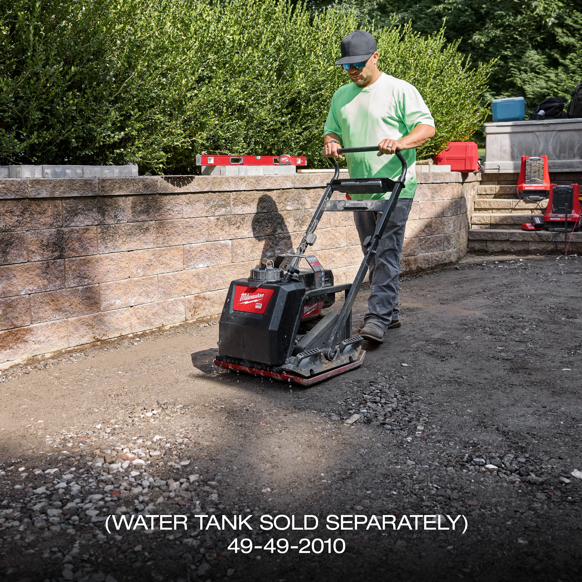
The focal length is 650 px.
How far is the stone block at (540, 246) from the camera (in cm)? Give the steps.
Opposite edges: (527, 247), (557, 247)
Real span ≈ 41.9 cm
Span in pixels = 557 - 527 = 30 px
Depth = focal length * real span / span in pixels = 650 * 41.9 / 30 = 907.8 cm
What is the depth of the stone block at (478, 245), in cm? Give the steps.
Opposite edges: (468, 249), (489, 251)
Real span ≈ 31.3 cm
Span in pixels = sqrt((489 - 468)^2 + (251 - 249)^2) = 21 px
Depth = focal length * real span / span in pixels = 650 * 31.3 / 21 = 968.8 cm
